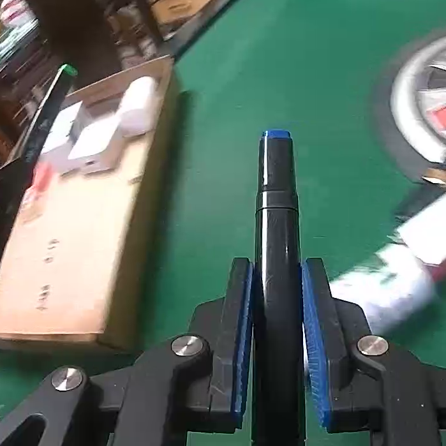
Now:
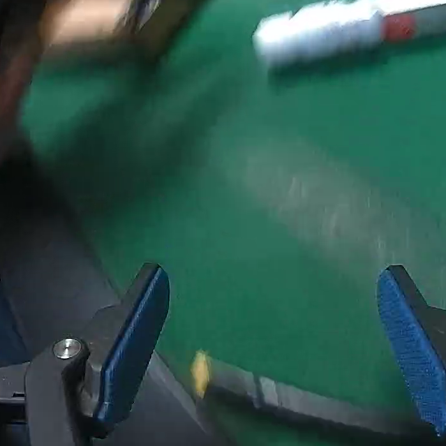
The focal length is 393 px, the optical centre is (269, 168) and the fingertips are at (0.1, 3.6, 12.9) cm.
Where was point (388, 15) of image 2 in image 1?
[437, 265]
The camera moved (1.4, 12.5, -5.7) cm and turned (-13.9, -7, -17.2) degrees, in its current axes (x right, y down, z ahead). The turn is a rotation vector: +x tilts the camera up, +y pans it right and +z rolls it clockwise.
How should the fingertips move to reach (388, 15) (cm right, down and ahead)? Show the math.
Same point in image 1: (437, 265)
Lens distortion: too large to triangulate
Depth ≈ 22.6 cm
Right of the camera ≈ 7.5 cm
Down from the camera ≈ -9.6 cm
From the fingertips = (right, down, depth) - fingertips = (7.5, -9.6, 22.6) - (0.1, 3.6, 12.9) = (7.4, -13.2, 9.7) cm
Would the fingertips close on that exact spot? no
